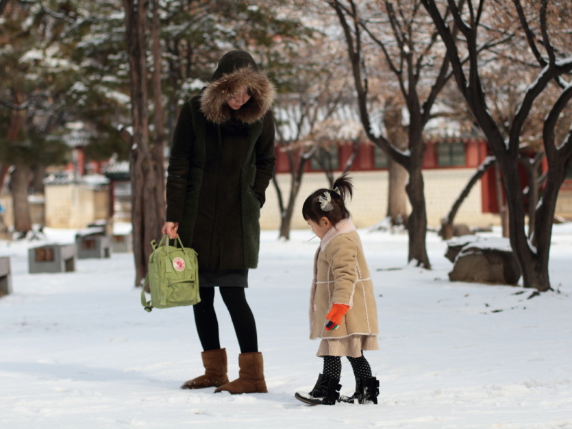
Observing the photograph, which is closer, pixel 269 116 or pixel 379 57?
pixel 269 116

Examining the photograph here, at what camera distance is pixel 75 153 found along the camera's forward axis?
158 ft

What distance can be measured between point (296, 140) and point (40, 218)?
15652 millimetres

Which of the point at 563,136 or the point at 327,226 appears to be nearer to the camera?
the point at 327,226

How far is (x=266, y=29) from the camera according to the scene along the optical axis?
19.3 metres

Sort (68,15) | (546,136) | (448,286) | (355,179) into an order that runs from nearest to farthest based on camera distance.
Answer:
(546,136), (448,286), (68,15), (355,179)

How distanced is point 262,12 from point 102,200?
84.4 feet

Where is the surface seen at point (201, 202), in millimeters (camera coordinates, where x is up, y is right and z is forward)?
(70, -495, 4802)

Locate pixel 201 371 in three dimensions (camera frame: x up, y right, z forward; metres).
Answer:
(-1.08, -0.58, 5.66)

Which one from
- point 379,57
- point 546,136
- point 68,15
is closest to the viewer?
point 546,136

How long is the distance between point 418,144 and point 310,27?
26.8 ft

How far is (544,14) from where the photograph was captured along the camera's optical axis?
30.1 ft

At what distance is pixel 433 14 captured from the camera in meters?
9.46

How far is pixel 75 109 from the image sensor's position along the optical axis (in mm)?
27984

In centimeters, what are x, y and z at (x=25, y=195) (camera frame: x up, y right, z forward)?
(70, -975, 3080)

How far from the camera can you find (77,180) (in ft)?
132

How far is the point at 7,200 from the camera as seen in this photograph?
39934 mm

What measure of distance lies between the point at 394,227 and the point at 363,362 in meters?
27.8

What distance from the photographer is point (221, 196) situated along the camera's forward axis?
15.7 ft

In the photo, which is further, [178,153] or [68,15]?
[68,15]

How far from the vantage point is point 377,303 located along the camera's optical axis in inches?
372

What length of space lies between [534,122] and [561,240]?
13.1 feet

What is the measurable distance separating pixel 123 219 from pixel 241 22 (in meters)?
24.8
